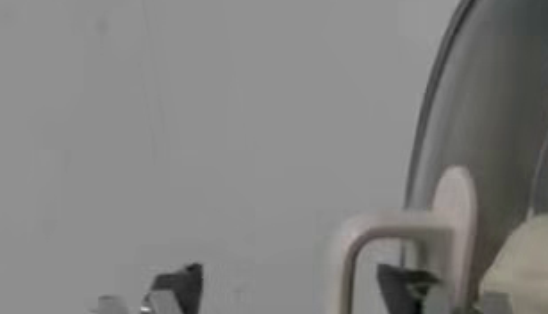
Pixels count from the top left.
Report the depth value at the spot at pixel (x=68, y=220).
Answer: ~52.1cm
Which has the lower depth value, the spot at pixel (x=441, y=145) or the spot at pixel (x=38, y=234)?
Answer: the spot at pixel (x=441, y=145)
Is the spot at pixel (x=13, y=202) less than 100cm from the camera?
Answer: yep
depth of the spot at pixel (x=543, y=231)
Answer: ~27.3cm
